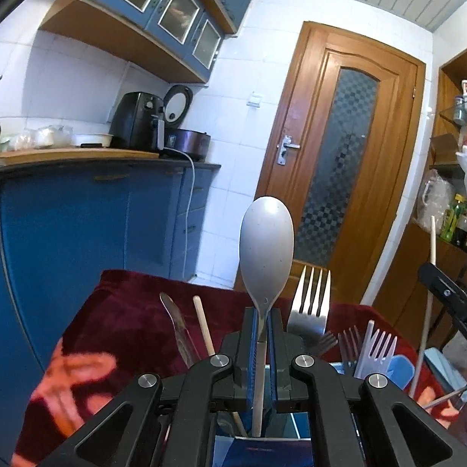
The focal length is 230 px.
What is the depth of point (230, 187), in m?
1.405
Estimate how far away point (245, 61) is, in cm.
111.3
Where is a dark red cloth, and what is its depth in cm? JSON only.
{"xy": [129, 297], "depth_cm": 32.5}
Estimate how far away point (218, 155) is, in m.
1.347
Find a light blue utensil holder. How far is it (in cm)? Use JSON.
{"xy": [395, 370], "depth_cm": 18.8}
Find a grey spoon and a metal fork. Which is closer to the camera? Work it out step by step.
Grey spoon: pixel (267, 252), depth ≈ 11.2 cm
Metal fork: pixel (308, 304), depth ≈ 15.8 cm
Depths: 11.2 < 15.8
Answer: grey spoon
